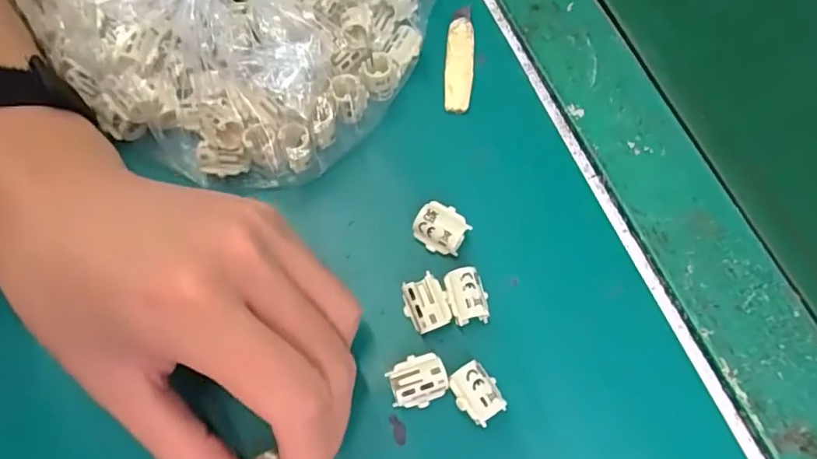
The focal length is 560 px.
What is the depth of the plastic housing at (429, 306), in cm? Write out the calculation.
Opposite edges: (412, 281), (437, 329)
Physical size: about 2.3 cm
Size in the image = sqrt((437 - 412)^2 + (329 - 281)^2) = 54 px
Depth = focal length * physical size / size in the image = 560 * 2.3 / 54 = 23.9 cm
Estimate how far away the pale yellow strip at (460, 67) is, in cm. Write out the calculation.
Opposite edges: (459, 10), (458, 113)
Physical size: about 5.2 cm
Size in the image = sqrt((459 - 458)^2 + (113 - 10)^2) = 103 px
Depth = focal length * physical size / size in the image = 560 * 5.2 / 103 = 28.3 cm
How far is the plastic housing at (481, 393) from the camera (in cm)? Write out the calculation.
Opposite edges: (456, 369), (496, 415)
Physical size: about 2.4 cm
Size in the image = sqrt((496 - 456)^2 + (415 - 369)^2) = 61 px
Depth = focal length * physical size / size in the image = 560 * 2.4 / 61 = 22.0 cm
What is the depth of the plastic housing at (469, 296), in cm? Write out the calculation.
Opposite edges: (457, 268), (467, 324)
Physical size: about 2.4 cm
Size in the image = sqrt((467 - 457)^2 + (324 - 268)^2) = 57 px
Depth = focal length * physical size / size in the image = 560 * 2.4 / 57 = 23.6 cm
